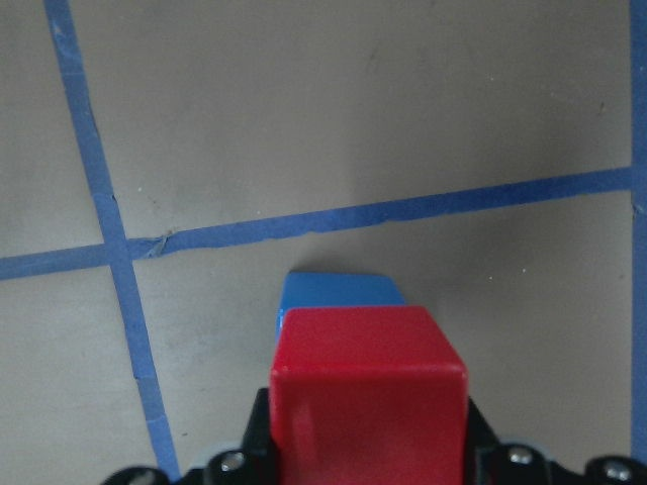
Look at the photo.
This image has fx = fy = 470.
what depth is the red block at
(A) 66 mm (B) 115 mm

(B)

